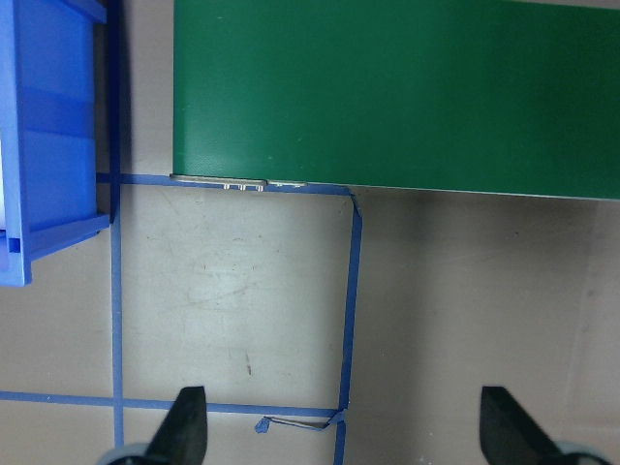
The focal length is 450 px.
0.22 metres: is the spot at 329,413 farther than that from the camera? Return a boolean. True
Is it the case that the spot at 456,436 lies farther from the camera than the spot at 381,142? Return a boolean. True
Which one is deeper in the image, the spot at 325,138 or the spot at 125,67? That would be the spot at 125,67.
